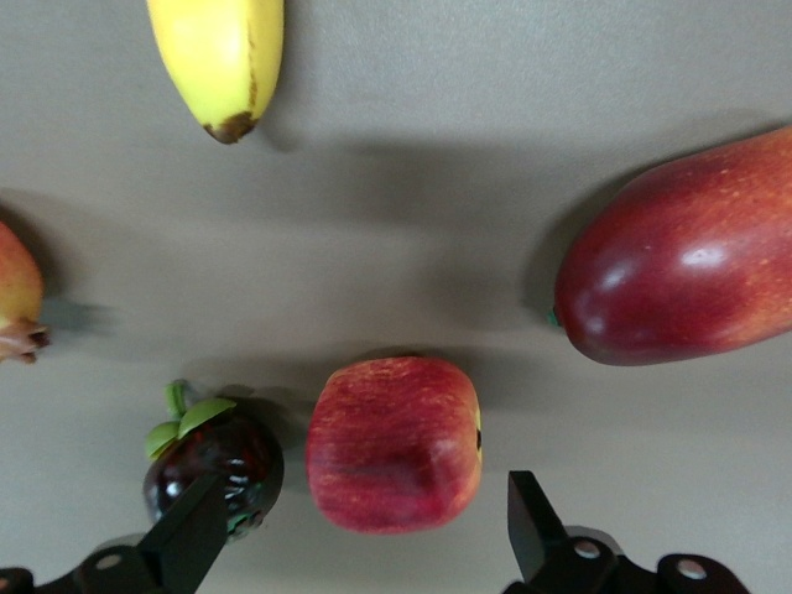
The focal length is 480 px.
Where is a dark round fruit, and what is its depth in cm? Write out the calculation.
Position in the image: (229, 446)
Opposite edges: (159, 458), (281, 486)
Apparent span = sqrt((281 - 159)**2 + (486 - 458)**2) = 125 px
Actual span ~ 5.3 cm
Distance from the camera = focal length * actual span / apparent span = 480 * 5.3 / 125 = 20.4 cm
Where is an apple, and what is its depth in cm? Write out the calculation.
Position in the image: (394, 430)
Opposite edges: (393, 358), (393, 532)
Apparent span = 532 - 358 = 174 px
Actual span ~ 6.6 cm
Distance from the camera = focal length * actual span / apparent span = 480 * 6.6 / 174 = 18.2 cm
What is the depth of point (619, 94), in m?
0.169
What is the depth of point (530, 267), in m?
0.199
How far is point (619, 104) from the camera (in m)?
0.171
